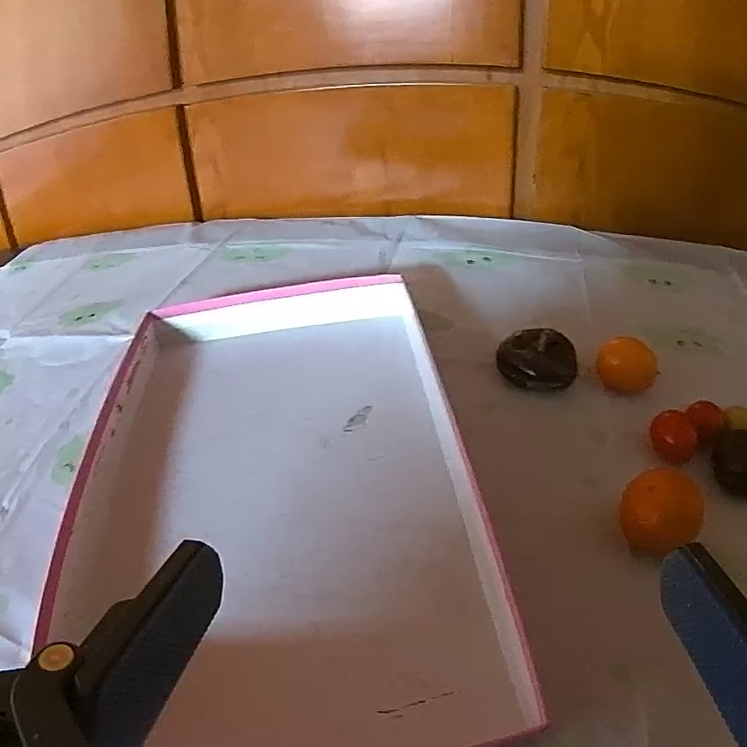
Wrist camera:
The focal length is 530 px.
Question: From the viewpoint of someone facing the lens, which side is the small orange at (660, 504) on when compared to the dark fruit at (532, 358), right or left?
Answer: Left.

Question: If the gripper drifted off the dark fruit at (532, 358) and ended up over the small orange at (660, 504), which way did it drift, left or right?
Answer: Right.

